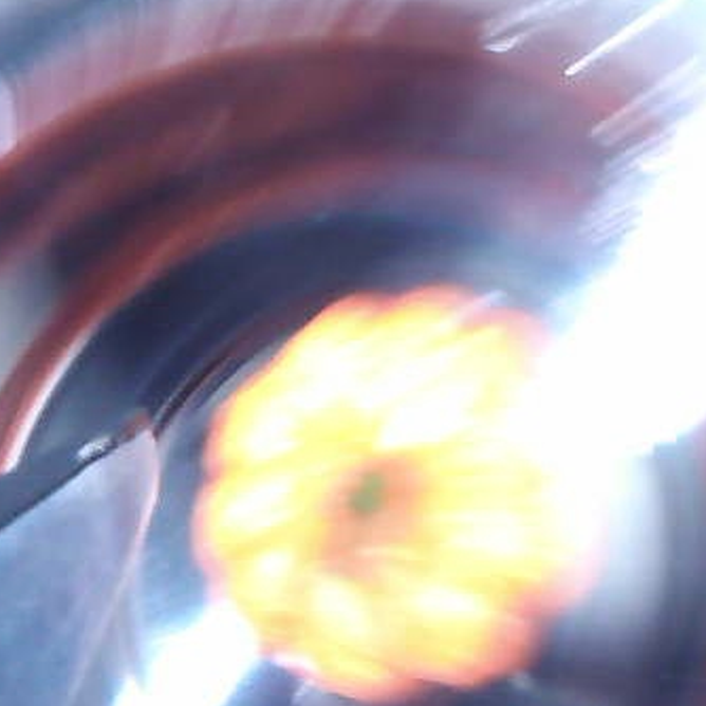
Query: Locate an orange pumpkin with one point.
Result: column 366, row 521
